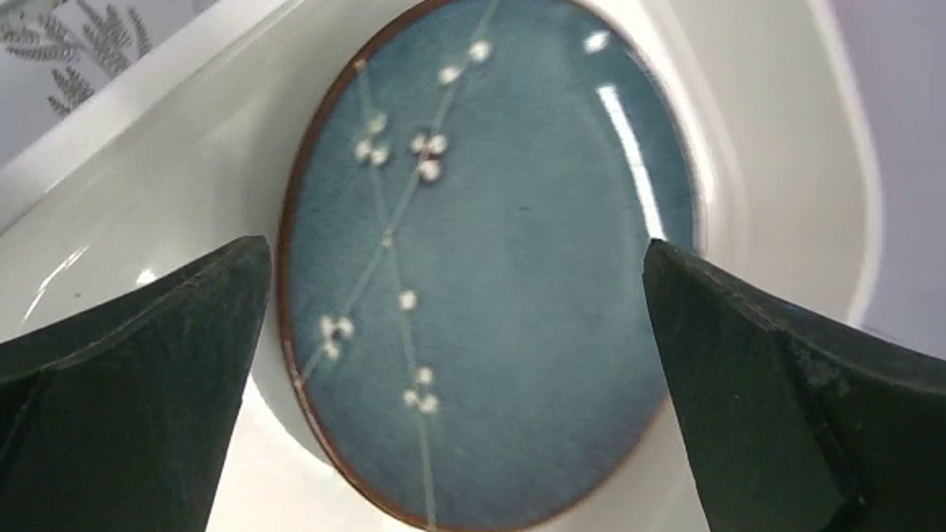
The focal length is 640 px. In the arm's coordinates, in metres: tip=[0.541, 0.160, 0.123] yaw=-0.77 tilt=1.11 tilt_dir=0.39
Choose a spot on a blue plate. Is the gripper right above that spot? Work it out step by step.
Blue plate: pixel (488, 174)
Where the gripper would land: (307, 250)
Error right in the image: about 0.078 m
Error up in the image: about 0.031 m
Image right, in the arm's axes = (cos(yaw), sin(yaw)) = (cos(-0.77), sin(-0.77)) = (0.718, -0.696)
Image up, in the arm's axes = (-sin(yaw), cos(yaw)) = (0.696, 0.718)
Move = error right * image right + error up * image up = 0.078 * (0.718, -0.696) + 0.031 * (0.696, 0.718) = (0.078, -0.032) m
Goal = tip + move = (0.541, 0.160) + (0.078, -0.032) = (0.619, 0.128) m
Distance to move = sqrt(0.078^2 + (-0.032)^2) = 0.084 m
Lined up (within 0.02 m)? 0.084 >= 0.02, so no
